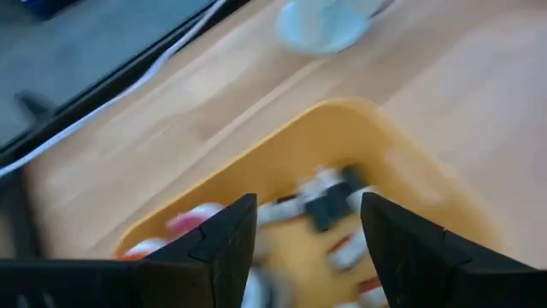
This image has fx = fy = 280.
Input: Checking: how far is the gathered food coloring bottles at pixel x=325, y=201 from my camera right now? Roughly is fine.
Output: Approx. 227 mm.
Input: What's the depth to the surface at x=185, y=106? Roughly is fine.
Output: Approx. 322 mm.
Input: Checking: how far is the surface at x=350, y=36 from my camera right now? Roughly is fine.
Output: Approx. 312 mm.
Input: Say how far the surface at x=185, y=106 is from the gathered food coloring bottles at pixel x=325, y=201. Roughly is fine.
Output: Approx. 199 mm.
